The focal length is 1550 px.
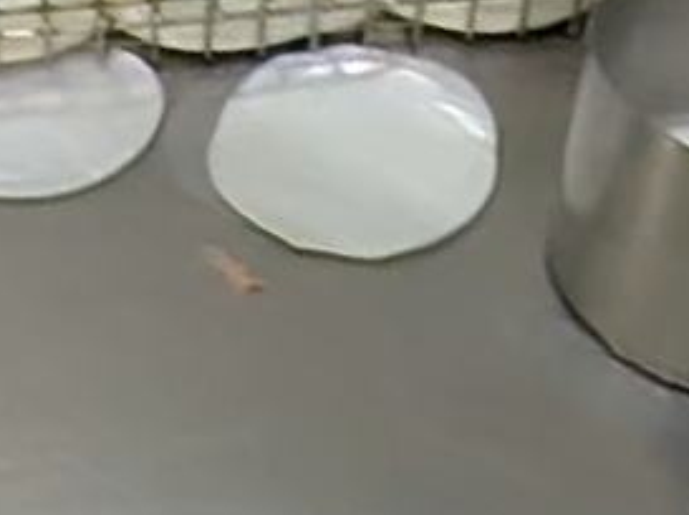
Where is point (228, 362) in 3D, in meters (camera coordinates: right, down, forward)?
(-0.045, 0.041, 0.606)

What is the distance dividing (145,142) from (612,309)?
0.722 feet

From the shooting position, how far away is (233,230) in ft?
2.151

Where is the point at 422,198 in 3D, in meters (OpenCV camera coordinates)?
(0.033, -0.026, 0.671)

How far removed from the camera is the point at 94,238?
0.651m

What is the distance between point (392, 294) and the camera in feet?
2.091

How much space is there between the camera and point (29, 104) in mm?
720

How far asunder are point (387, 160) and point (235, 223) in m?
0.076

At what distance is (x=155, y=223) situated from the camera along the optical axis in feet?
2.158

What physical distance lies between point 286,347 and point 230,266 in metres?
0.048

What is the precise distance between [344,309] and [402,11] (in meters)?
0.172

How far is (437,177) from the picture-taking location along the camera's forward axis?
681 millimetres

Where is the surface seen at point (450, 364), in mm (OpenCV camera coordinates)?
(40, 41, 616)

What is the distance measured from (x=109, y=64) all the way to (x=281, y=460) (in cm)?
24.5

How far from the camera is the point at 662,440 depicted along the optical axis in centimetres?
60.3

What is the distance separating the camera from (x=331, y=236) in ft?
2.159

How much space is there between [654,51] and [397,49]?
16.2cm

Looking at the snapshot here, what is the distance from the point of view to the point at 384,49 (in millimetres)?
750
